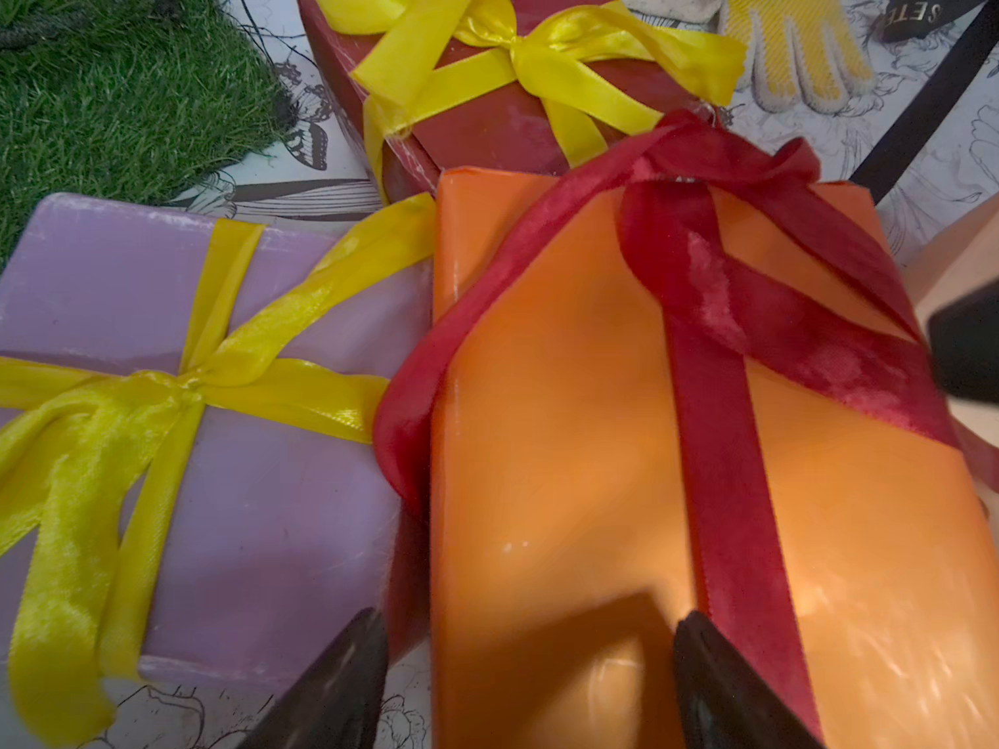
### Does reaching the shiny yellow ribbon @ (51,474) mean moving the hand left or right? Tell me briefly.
Left, judging by the image.

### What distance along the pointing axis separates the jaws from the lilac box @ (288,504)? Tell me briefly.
Approx. 3.3 cm.

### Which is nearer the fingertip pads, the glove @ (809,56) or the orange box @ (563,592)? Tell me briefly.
The orange box, it's closer.

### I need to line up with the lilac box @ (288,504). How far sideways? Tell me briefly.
I'd say 6.8 cm left.

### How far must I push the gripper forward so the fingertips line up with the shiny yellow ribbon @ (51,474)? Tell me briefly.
Something like 2.7 cm.

